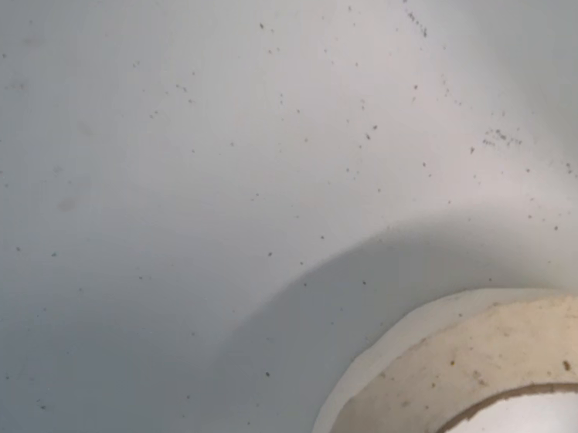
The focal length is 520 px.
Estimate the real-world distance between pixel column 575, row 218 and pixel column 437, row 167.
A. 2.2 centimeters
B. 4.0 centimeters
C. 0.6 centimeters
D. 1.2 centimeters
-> B
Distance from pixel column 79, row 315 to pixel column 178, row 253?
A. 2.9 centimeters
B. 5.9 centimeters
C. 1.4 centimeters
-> A
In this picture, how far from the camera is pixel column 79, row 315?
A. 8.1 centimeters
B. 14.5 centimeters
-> B
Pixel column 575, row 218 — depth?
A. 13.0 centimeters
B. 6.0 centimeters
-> A
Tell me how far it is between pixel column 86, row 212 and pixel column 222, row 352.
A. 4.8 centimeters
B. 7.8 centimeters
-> A
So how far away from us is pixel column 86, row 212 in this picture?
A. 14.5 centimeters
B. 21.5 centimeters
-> A
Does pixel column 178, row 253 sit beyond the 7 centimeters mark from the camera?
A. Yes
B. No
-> A
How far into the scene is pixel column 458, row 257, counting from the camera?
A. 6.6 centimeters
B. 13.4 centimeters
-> B
